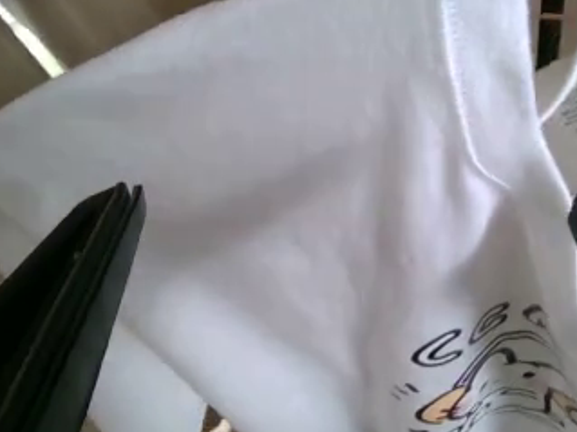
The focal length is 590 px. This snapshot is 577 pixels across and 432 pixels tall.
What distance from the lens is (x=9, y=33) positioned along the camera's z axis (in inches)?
23.04

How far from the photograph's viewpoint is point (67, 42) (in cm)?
61.6

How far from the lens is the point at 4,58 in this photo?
1.964 feet

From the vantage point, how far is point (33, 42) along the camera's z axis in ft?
1.970

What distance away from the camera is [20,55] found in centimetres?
60.3
